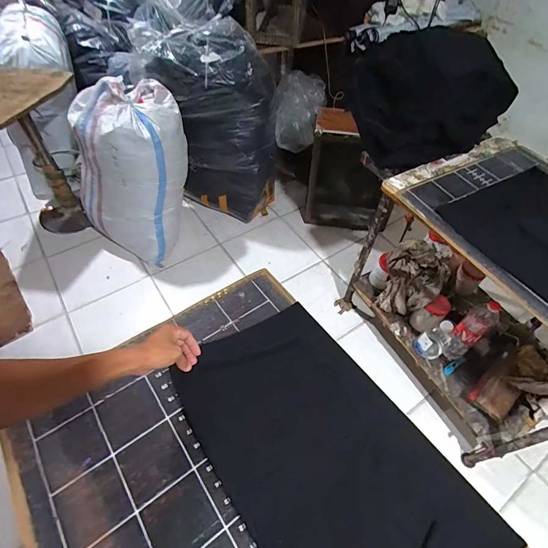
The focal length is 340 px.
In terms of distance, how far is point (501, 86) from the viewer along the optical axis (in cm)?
92.0

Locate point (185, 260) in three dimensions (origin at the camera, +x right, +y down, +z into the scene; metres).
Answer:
(-0.479, -0.075, 1.873)

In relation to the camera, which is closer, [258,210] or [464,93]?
[464,93]

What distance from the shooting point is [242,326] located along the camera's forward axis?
750mm

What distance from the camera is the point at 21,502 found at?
1.805 feet

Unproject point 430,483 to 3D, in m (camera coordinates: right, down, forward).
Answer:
(0.250, 0.334, 0.544)

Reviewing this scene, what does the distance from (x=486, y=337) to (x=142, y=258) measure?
1662 mm

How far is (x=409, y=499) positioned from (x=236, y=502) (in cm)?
27.3

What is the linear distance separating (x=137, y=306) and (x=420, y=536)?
1.555m

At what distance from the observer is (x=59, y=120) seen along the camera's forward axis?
84.26 inches

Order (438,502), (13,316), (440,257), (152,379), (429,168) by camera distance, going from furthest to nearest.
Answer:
1. (13,316)
2. (440,257)
3. (429,168)
4. (152,379)
5. (438,502)

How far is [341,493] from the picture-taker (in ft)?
1.835

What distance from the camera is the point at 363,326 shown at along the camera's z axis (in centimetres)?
160.1

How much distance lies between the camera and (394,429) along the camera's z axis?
586mm

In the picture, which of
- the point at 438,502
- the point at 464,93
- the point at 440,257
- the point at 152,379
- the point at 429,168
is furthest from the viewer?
the point at 440,257

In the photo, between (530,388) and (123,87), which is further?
(123,87)

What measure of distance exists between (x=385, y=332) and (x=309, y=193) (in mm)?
878

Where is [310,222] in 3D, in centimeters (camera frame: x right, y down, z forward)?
(22.1, -30.8, 207.3)

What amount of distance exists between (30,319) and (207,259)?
0.885m

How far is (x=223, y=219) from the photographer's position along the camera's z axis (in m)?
2.063

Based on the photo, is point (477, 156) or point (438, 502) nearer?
point (438, 502)

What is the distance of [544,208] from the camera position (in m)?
0.952

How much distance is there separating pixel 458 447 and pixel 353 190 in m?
1.341
